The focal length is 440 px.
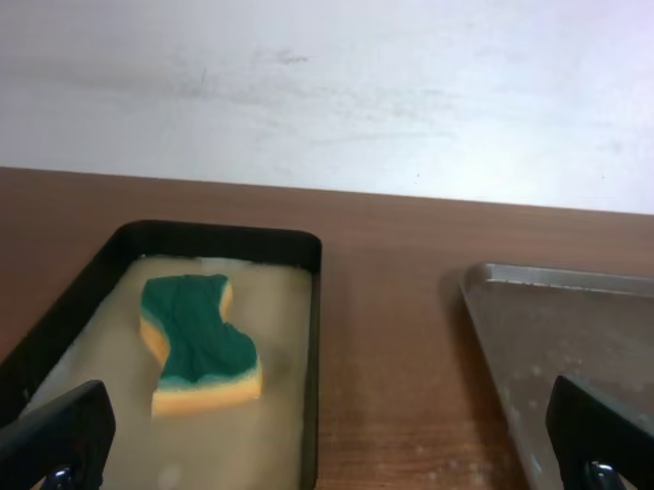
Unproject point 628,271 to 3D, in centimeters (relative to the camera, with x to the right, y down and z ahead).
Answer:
(34.4, 3.0, 49.6)

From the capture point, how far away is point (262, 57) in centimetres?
53.8

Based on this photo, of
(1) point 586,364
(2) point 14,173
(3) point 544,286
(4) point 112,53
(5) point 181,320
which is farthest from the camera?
(2) point 14,173

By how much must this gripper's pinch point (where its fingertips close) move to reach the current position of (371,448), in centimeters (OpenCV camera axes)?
(2.8, 9.4, 18.2)

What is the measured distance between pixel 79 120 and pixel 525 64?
57.3 cm

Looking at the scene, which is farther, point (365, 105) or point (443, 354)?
point (365, 105)

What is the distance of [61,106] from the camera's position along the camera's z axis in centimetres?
56.7

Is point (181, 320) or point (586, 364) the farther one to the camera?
point (586, 364)

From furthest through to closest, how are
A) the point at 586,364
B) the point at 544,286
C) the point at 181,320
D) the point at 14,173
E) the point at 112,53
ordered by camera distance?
the point at 14,173, the point at 112,53, the point at 544,286, the point at 586,364, the point at 181,320

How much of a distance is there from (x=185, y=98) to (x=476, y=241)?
40.4 cm

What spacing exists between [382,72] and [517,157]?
0.730 feet

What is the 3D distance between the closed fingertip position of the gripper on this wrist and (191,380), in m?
0.20

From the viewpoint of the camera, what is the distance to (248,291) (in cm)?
40.0

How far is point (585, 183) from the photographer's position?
0.63 meters

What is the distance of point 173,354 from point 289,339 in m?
0.09

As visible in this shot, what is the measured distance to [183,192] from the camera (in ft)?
1.92

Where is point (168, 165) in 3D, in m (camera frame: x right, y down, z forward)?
(-0.217, -0.109, 0.608)

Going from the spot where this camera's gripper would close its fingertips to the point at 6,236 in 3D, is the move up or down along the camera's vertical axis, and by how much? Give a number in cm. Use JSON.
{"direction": "up", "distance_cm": 4.3}

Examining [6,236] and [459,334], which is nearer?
[459,334]

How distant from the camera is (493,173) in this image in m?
0.62

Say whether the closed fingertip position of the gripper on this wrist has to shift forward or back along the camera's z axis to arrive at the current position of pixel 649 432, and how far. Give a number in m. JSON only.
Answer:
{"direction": "back", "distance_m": 0.026}

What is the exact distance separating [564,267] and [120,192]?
0.55 m

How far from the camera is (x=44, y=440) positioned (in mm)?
74

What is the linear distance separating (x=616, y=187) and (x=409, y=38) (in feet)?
1.23

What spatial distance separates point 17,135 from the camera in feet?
1.93

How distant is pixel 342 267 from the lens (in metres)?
0.46

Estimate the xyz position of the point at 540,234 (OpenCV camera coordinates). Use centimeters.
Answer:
(27.3, -1.3, 56.1)
